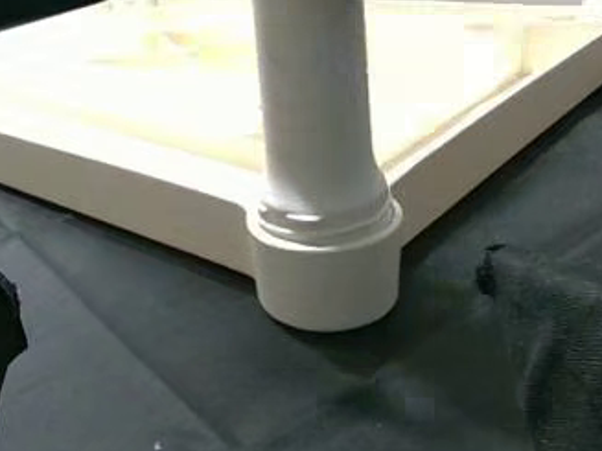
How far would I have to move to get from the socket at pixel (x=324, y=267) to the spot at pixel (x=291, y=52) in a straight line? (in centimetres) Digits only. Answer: 6.3
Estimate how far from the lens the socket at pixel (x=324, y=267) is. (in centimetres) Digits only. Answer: 21.7
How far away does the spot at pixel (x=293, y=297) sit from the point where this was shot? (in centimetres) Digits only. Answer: 22.6
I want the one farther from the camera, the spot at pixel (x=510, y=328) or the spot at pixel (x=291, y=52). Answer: spot at pixel (x=291, y=52)
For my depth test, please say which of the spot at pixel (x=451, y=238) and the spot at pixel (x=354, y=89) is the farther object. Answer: spot at pixel (x=451, y=238)
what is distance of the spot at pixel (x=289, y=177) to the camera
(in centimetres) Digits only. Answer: 21.3
